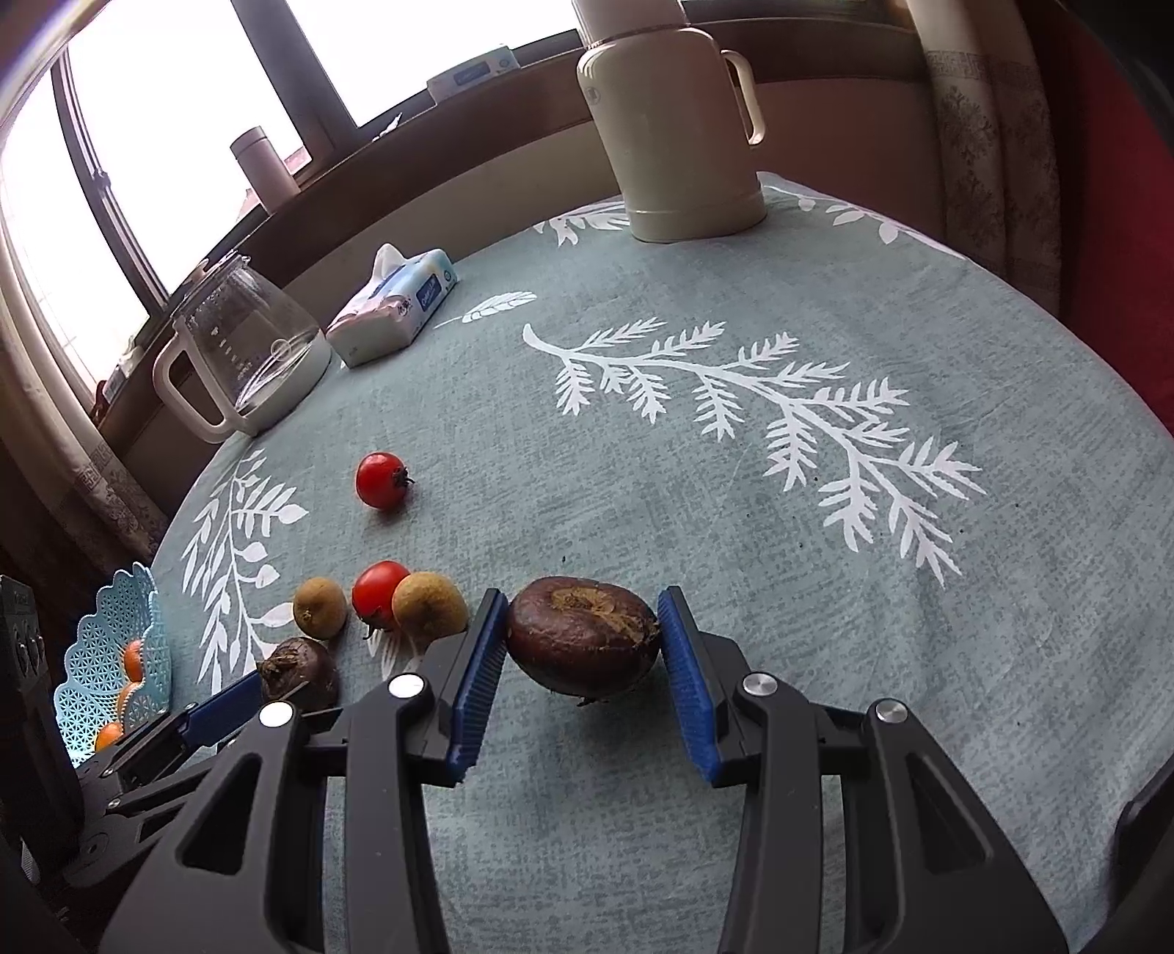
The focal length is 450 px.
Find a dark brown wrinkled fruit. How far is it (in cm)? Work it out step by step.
Location: (580, 637)
Edges: (510, 622), (656, 655)
Size in pixels = sqrt((656 - 510)^2 + (655 - 622)^2) = 150 px
Real size: about 3.7 cm
Distance = focal length * real size / size in pixels = 450 * 3.7 / 150 = 11.1 cm
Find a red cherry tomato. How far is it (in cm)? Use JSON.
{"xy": [373, 591], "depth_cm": 16.0}
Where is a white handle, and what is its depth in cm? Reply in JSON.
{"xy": [760, 120], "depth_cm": 28.3}
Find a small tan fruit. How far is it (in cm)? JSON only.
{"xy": [320, 601], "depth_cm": 17.0}
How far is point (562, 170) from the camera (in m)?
0.514
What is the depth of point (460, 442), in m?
0.234
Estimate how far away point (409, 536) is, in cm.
20.2
